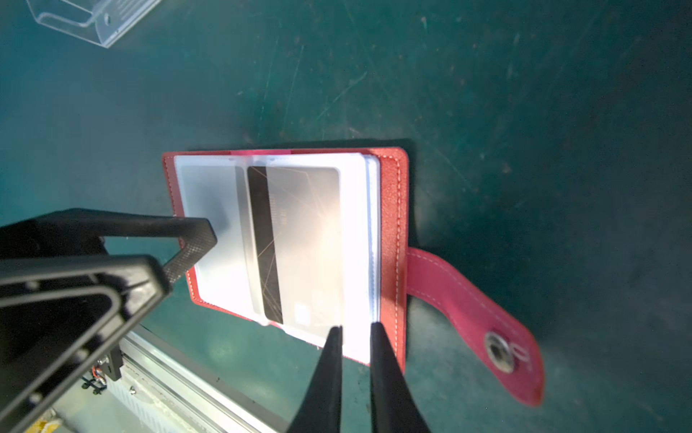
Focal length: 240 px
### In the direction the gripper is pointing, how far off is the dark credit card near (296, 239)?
4.2 cm

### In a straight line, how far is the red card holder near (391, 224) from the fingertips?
5.0 cm

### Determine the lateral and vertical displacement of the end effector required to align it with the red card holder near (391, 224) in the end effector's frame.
right by 2.0 cm, up by 3.5 cm

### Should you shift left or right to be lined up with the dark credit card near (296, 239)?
left

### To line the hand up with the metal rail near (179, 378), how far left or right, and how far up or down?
left by 16.8 cm, down by 16.3 cm

